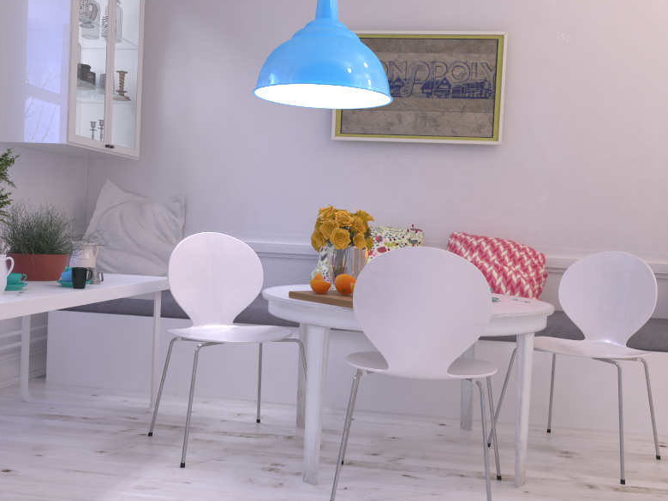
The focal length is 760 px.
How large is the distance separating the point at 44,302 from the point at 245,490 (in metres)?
0.90

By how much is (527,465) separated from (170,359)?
6.15ft

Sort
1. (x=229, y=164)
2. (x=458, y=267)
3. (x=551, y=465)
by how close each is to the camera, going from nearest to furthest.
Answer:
(x=458, y=267) → (x=551, y=465) → (x=229, y=164)

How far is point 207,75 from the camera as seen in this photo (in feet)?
15.1

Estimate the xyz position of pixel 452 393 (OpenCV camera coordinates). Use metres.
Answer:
(0.57, 0.69, 3.64)

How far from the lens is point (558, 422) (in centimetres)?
356

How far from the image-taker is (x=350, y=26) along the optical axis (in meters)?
4.44

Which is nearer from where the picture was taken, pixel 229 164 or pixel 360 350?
pixel 360 350

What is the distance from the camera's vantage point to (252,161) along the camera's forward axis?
4.56 m

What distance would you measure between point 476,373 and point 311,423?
60 centimetres

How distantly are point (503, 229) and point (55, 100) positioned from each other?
248 cm

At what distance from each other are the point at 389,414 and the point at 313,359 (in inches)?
46.1

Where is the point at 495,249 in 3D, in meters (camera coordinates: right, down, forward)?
(0.86, 0.00, 4.02)

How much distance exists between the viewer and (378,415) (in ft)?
11.9

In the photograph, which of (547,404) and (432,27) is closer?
(547,404)

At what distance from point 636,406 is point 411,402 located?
41.2 inches

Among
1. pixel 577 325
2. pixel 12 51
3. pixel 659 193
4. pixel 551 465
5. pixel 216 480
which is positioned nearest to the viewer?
pixel 216 480

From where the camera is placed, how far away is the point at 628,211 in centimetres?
419

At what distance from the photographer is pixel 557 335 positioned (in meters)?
3.53

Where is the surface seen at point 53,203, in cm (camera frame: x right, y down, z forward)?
(-161, -27, 439)

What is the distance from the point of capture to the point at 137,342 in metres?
3.92

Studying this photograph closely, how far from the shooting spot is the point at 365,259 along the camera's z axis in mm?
3089

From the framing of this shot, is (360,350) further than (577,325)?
Yes
